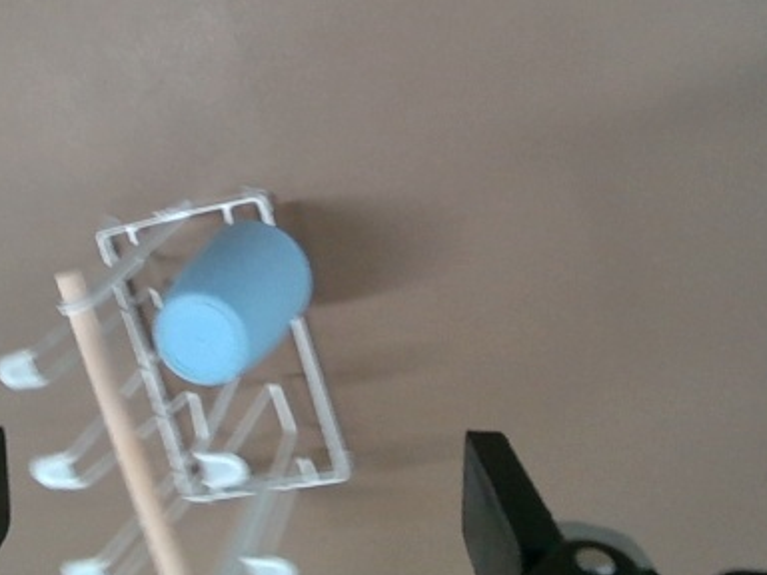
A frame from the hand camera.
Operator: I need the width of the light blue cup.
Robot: 2.7 in
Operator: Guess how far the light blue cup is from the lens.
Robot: 16.0 in
